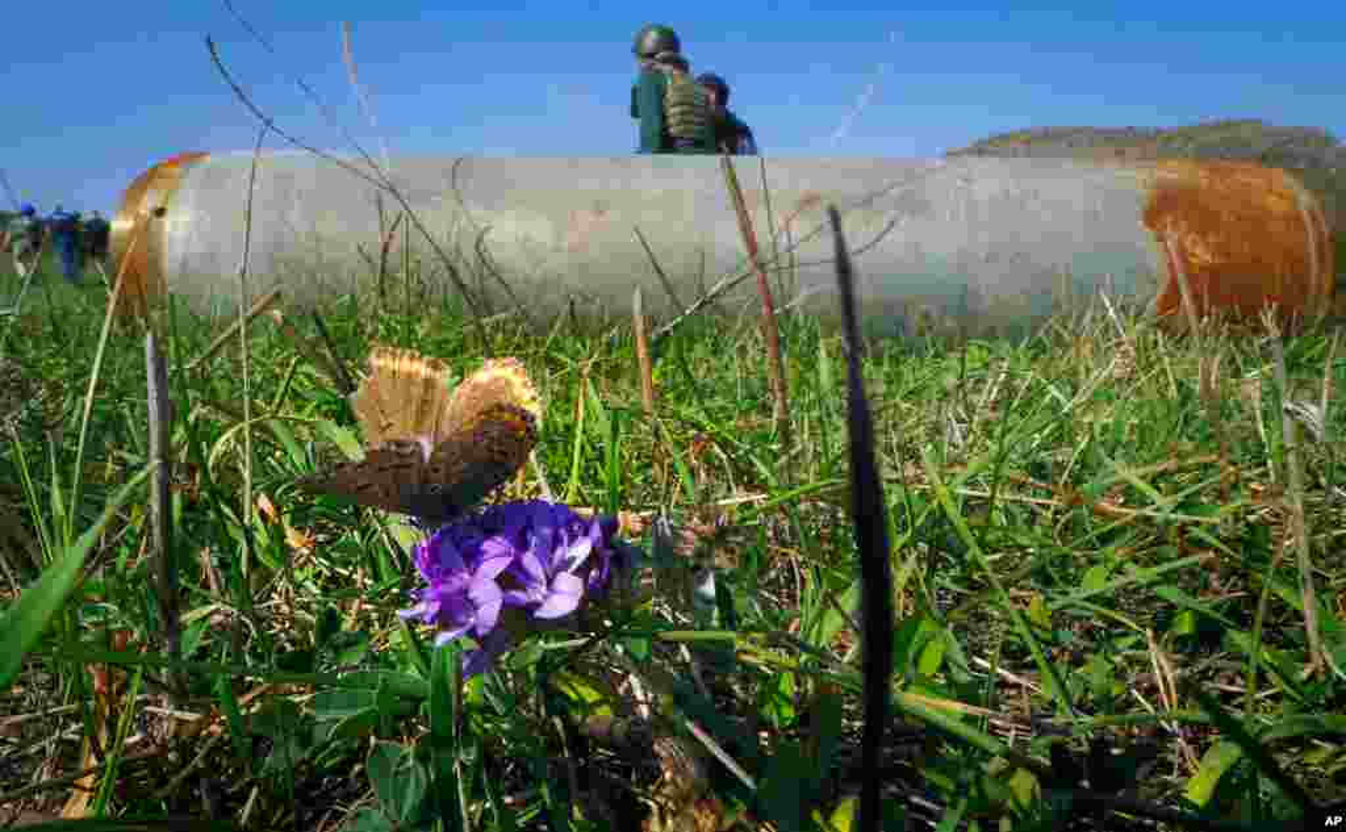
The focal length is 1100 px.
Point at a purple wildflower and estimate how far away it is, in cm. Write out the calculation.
Location: (511, 572)
Opposite edges: (404, 613), (617, 530)
Size in pixels = √((617 - 404)² + (613 - 530)²) = 229 px
Physical size ≈ 2.3 cm
Depth = focal length × physical size / size in pixels = 1100 × 2.3 / 229 = 11.0 cm
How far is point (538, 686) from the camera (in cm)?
11.6
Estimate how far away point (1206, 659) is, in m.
0.134
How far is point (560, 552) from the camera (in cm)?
11.0
